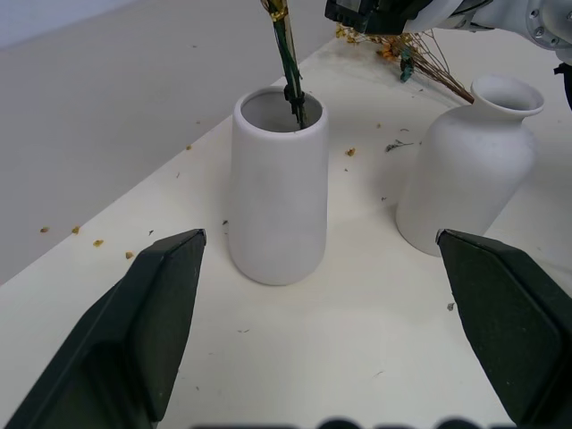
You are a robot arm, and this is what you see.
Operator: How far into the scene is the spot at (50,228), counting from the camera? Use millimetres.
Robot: about 301 millimetres
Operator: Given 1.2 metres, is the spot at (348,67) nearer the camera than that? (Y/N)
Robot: Y
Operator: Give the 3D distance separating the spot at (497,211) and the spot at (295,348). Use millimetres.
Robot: about 180 millimetres
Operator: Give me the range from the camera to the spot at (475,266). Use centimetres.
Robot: about 8.3 centimetres
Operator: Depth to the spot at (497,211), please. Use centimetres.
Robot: about 26.1 centimetres
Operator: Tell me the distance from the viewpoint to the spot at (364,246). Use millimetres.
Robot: about 301 millimetres
